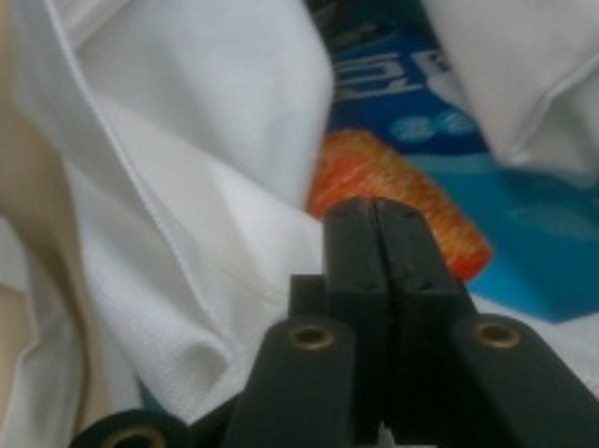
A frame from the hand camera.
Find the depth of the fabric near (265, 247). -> About 10.9 centimetres.
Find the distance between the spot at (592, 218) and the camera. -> About 15.8 centimetres.
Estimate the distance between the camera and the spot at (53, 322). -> About 22.0 centimetres.
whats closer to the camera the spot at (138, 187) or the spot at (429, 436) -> The spot at (429, 436).
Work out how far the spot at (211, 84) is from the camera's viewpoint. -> About 16.1 centimetres.
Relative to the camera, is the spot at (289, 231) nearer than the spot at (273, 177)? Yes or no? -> Yes.
